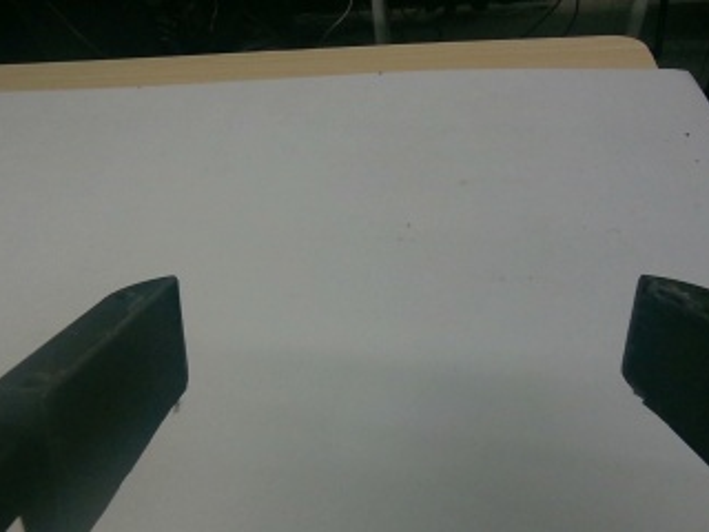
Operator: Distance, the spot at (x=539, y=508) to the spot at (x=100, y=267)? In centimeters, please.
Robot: 23.1 centimeters
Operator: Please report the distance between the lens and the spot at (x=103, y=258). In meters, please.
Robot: 0.259 meters
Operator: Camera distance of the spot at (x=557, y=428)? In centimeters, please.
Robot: 16.7 centimeters
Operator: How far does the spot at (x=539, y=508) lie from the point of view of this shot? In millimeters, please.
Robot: 151 millimeters
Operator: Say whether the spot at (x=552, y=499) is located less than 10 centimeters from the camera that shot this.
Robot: no
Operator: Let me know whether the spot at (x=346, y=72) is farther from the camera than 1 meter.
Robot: no
